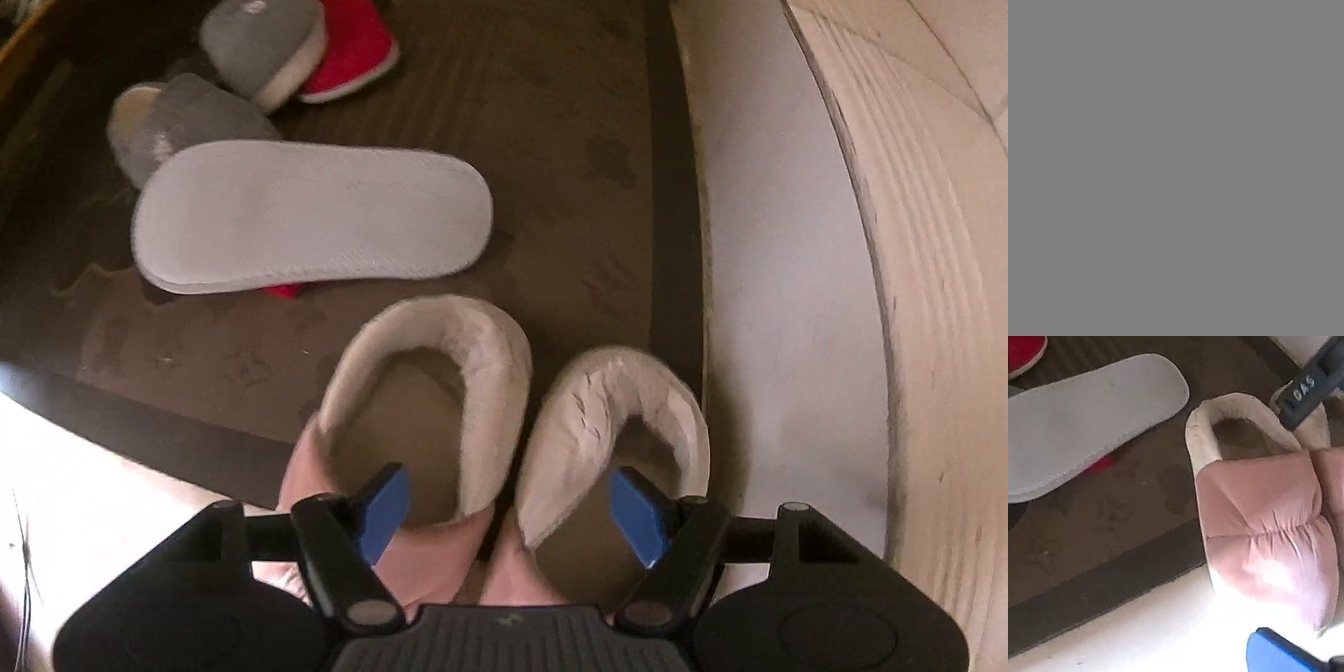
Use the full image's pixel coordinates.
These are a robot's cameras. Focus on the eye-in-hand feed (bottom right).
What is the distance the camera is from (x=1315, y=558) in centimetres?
36.5

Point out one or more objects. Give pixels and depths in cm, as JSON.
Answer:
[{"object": "red slipper", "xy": [1023, 336], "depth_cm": 54.2}, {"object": "overturned white-soled slipper", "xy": [1070, 428], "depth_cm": 44.7}]

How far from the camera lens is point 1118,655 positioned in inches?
15.26

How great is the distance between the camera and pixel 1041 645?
1.281 feet

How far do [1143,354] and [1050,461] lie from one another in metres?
0.222

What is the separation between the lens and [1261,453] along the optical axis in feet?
1.370

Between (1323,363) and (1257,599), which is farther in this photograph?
(1257,599)

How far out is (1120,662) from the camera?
1.262ft

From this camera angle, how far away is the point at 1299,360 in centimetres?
55.9

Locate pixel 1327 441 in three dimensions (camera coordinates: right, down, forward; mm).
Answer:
(148, -61, 412)

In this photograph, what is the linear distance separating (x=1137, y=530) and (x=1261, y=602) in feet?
0.484

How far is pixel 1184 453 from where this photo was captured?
0.489 meters

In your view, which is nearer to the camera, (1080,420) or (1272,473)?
(1272,473)

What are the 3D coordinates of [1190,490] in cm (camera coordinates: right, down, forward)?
(1.5, -1.4, 46.8)

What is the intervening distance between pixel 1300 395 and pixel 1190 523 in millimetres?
196

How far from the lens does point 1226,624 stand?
1.317 ft

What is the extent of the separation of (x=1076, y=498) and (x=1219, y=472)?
6.28 inches

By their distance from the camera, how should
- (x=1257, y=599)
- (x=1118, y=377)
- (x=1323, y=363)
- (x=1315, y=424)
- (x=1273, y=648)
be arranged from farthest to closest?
(x=1118, y=377)
(x=1315, y=424)
(x=1257, y=599)
(x=1323, y=363)
(x=1273, y=648)
